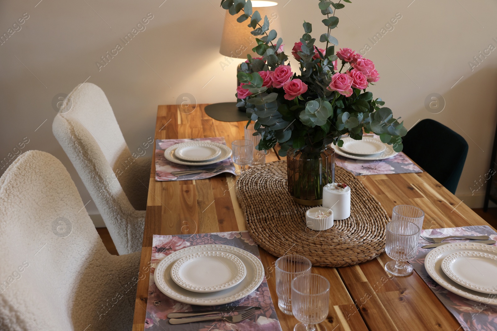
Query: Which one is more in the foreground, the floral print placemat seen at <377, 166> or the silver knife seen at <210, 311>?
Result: the silver knife
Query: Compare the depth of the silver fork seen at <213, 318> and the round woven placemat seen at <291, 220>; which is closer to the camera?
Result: the silver fork
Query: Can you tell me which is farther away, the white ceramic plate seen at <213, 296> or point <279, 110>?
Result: point <279, 110>
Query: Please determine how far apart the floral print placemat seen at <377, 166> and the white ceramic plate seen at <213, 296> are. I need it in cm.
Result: 101 centimetres
